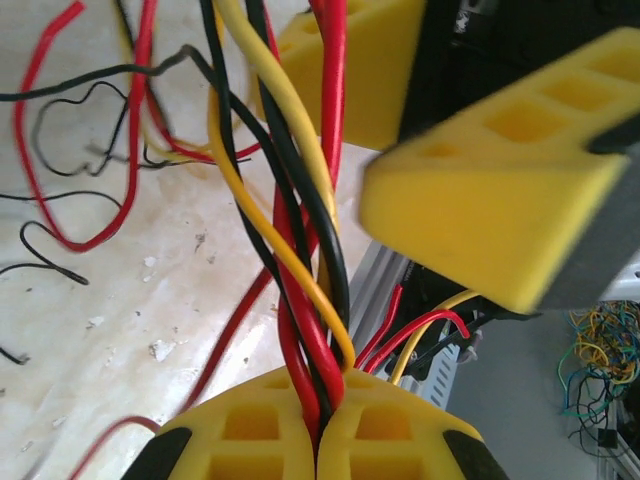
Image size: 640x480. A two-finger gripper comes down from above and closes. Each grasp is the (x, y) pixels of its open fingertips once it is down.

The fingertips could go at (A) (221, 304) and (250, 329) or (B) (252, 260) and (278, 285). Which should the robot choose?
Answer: A

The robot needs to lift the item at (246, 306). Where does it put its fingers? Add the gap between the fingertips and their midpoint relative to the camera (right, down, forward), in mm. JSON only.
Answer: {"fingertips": [[216, 306], [250, 334]], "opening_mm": 33, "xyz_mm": [-56, 55, 278]}

